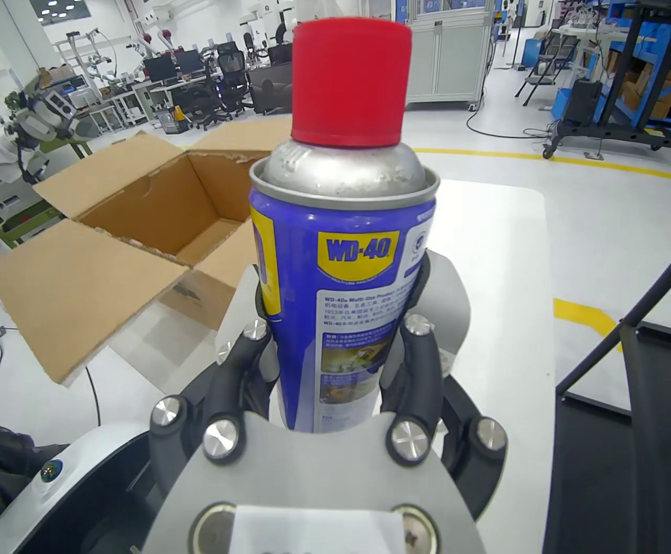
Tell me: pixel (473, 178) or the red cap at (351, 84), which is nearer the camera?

the red cap at (351, 84)

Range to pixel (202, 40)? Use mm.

4789 millimetres

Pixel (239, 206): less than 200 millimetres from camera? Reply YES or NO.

NO

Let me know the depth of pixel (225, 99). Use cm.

421.9 centimetres

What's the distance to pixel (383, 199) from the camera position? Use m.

0.063 metres

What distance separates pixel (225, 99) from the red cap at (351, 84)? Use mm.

5374 millimetres

